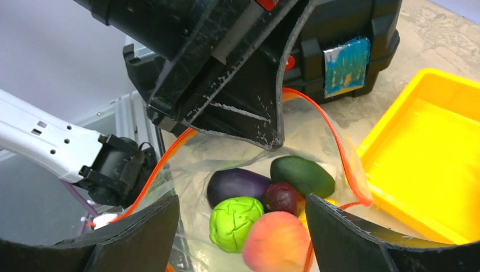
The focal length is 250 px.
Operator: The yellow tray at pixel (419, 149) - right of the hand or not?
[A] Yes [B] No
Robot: A
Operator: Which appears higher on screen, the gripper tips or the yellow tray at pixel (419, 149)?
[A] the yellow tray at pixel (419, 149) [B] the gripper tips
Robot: A
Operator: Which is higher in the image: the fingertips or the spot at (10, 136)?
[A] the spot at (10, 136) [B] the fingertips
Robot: A
